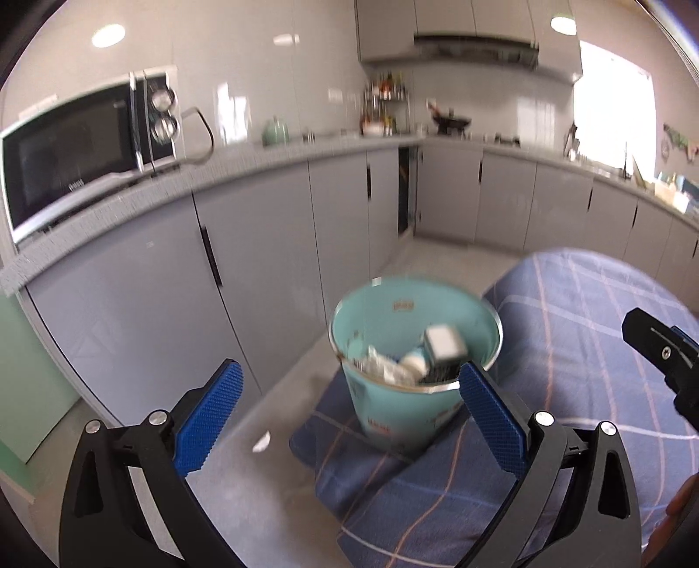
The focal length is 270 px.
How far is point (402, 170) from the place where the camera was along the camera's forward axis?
5.930 ft

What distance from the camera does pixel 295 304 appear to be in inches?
34.96

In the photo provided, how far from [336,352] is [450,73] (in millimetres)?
2469

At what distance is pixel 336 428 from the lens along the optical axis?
43.5cm

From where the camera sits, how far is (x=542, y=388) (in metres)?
0.205

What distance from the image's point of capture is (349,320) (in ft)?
1.308

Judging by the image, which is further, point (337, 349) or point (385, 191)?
point (385, 191)

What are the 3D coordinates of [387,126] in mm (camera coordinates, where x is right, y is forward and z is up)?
(322, 2007, 1376)

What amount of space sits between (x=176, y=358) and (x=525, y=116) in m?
2.618

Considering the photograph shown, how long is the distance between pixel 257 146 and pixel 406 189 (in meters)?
1.125

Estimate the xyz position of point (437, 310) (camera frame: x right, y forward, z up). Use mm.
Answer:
(146, 430, -38)

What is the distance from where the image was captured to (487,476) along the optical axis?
0.193 m

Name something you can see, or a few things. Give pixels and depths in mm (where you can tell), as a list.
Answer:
- blue checked cloth (581, 332)
- teal trash bucket (406, 402): 267 mm
- spice rack (385, 105): 2037 mm
- wok (452, 120): 1566 mm
- microwave (79, 149)
- green kettle (275, 131): 1146 mm

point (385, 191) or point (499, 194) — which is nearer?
point (385, 191)

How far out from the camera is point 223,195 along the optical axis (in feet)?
1.740

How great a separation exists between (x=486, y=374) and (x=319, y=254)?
87.5 centimetres

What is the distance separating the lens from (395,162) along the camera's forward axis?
133.2cm
